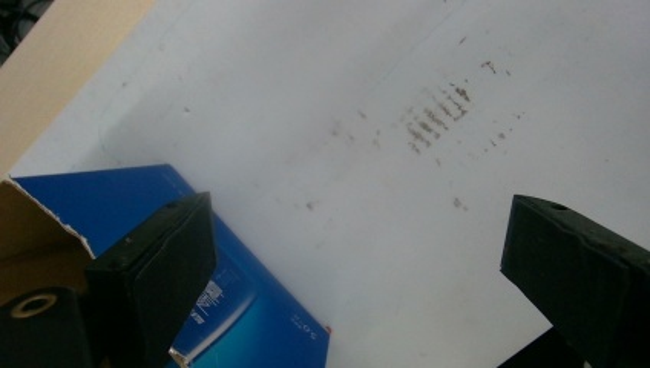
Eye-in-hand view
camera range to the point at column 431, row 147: 318 millimetres
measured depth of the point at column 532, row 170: 314 millimetres
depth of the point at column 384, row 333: 348 millimetres
